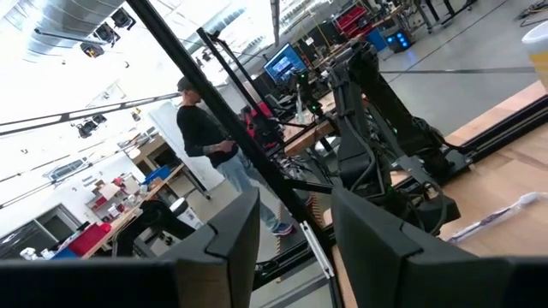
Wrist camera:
<question>Which of the spot at [73, 85] or the spot at [70, 153] is the shorter distance from the camera?
A: the spot at [73, 85]
B: the spot at [70, 153]</question>
<answer>A</answer>
<question>depth from camera for the spot at [357, 85]
A: 0.9 feet
B: 3.2 feet
C: 1.7 feet
D: 0.5 feet</question>
<answer>C</answer>
<question>For this photo, is the spot at [385, 48] or the spot at [503, 59] closer to the camera?
A: the spot at [503, 59]
B: the spot at [385, 48]</question>
<answer>A</answer>
